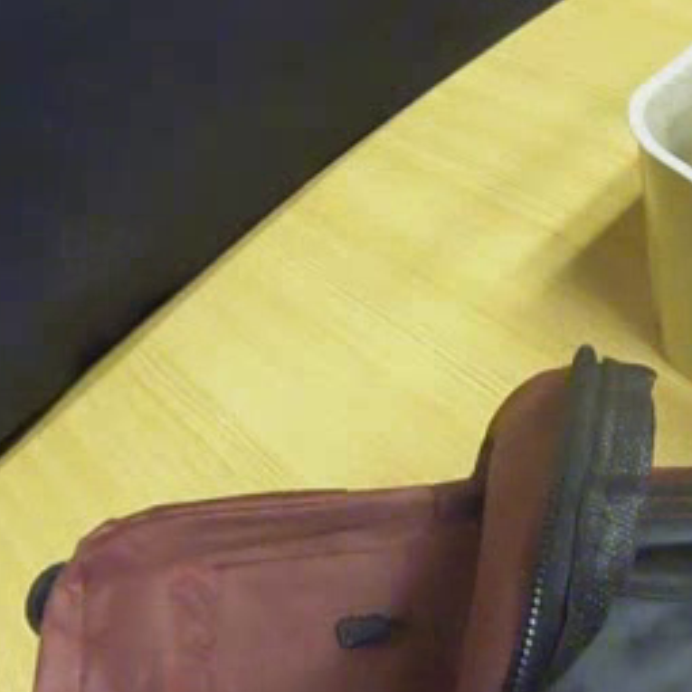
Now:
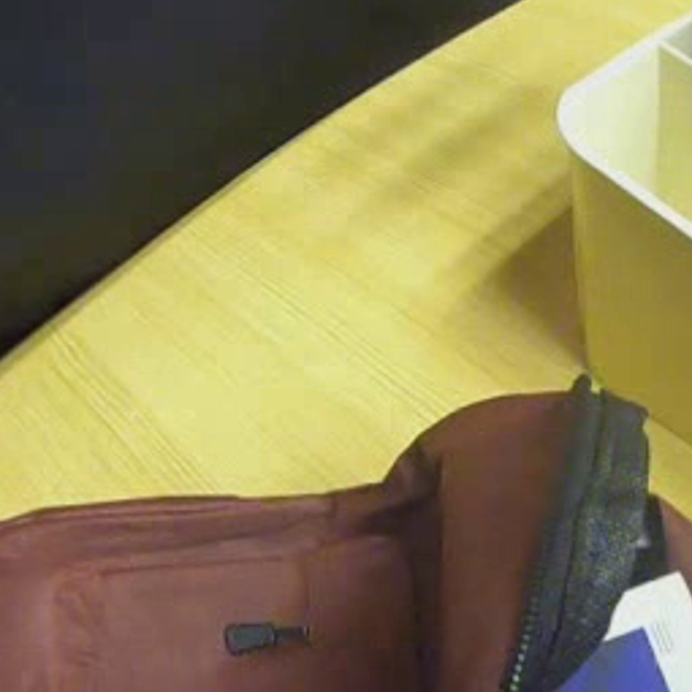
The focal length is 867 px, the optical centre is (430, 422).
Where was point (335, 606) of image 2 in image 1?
[428, 596]
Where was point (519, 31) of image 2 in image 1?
[570, 27]
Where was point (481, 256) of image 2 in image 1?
[552, 252]
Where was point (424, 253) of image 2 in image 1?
[495, 251]
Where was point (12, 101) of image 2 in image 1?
[85, 123]
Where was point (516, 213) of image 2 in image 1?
[583, 208]
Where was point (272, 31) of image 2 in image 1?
[333, 41]
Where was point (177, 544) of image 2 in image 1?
[281, 545]
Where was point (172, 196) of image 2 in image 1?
[245, 207]
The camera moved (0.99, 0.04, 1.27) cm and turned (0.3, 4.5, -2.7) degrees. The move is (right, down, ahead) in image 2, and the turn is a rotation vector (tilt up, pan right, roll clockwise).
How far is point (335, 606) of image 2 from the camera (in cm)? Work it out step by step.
Same point in image 1: (428, 596)
Lens distortion: too large to triangulate
Depth ≈ 34.9 cm
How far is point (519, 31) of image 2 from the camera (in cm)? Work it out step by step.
Same point in image 1: (570, 27)
Lens distortion: too large to triangulate
Depth ≈ 67.7 cm
